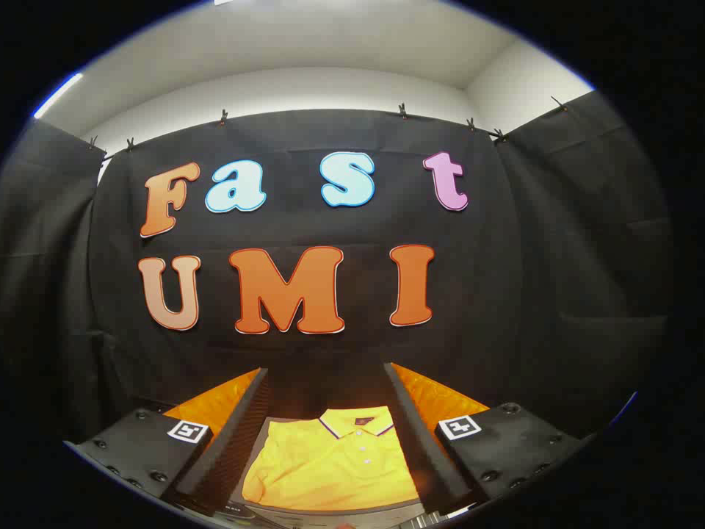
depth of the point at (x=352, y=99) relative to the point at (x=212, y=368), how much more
15 cm
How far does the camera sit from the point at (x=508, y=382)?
80 cm
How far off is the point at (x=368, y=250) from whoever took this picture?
78 cm
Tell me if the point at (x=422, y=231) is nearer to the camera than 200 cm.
Yes
